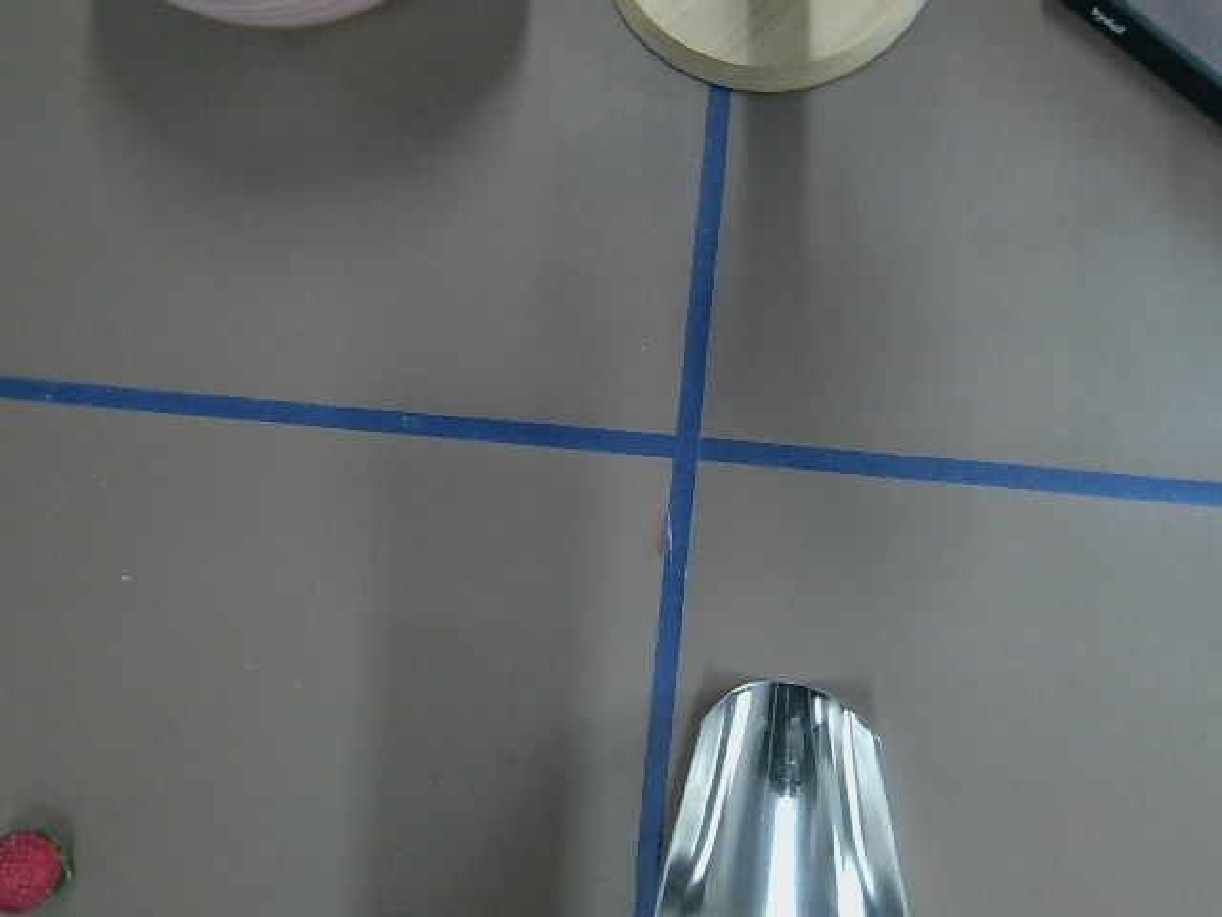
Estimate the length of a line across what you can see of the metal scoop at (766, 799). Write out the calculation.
Actual size ≈ 7.9 cm
Edges: (682, 799), (884, 799)
Apparent size = 884 - 682 = 202 px
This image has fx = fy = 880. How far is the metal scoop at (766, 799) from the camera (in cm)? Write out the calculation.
Depth = focal length * actual size / apparent size = 880 * 7.9 / 202 = 34.4 cm
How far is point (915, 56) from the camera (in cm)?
37.9
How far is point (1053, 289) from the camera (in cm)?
37.0
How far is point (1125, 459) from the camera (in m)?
0.364
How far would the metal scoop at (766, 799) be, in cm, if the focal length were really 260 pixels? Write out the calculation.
Depth = focal length * actual size / apparent size = 260 * 7.9 / 202 = 10.2 cm
